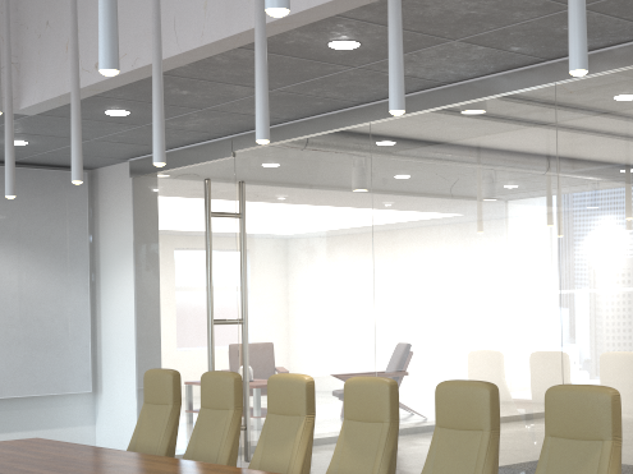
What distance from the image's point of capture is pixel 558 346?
7.71 m

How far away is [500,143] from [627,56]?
1.25 metres

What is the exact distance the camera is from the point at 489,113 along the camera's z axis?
8.32m

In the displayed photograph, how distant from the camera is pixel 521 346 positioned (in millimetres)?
7994

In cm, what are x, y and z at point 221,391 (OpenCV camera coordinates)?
(-64, 106, 780)

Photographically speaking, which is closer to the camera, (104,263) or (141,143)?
(141,143)

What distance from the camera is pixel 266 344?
1050cm

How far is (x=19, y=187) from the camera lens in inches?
498

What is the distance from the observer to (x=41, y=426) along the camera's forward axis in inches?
504

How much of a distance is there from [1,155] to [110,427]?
10.5 ft

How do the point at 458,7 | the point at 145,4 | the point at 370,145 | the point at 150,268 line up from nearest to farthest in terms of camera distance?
the point at 458,7 < the point at 145,4 < the point at 370,145 < the point at 150,268

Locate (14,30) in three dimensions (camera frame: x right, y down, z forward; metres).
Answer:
(-2.41, -1.66, 9.56)

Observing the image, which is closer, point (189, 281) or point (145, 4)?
point (145, 4)

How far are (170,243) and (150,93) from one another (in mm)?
3166

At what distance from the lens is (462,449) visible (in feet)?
19.4

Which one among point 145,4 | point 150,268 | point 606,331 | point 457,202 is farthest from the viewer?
point 150,268

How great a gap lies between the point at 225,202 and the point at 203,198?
15.3 inches

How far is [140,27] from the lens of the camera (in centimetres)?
798

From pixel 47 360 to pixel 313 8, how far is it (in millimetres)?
7366

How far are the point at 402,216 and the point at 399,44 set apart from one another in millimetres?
4240

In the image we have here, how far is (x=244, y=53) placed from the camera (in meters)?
7.60

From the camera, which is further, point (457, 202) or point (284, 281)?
point (284, 281)

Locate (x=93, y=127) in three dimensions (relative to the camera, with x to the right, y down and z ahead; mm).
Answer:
(-1966, -972, 10468)
